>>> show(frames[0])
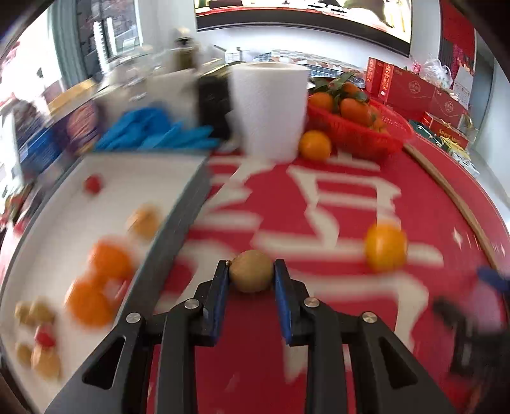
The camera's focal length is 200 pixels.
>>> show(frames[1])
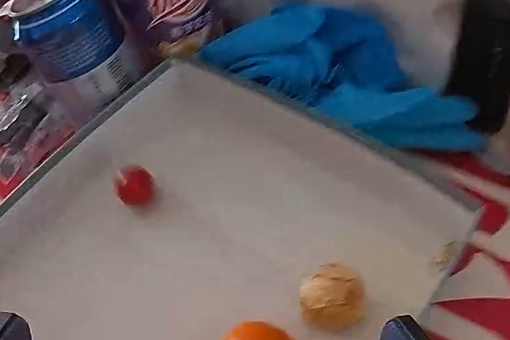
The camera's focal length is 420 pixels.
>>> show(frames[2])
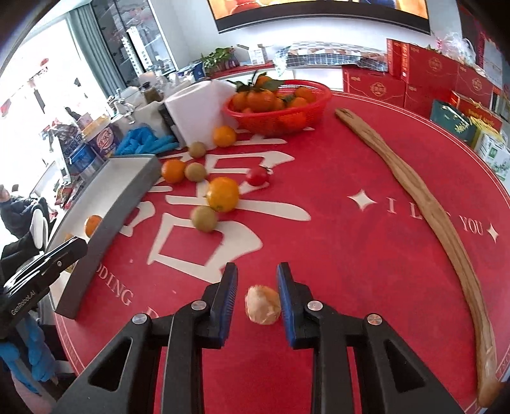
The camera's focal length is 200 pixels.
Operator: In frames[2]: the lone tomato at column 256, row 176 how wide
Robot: That'd be about 2.5 cm.
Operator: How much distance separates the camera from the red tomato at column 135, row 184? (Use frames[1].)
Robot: Close to 23.2 cm.
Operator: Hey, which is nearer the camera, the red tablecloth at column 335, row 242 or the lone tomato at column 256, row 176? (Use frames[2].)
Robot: The red tablecloth is nearer.
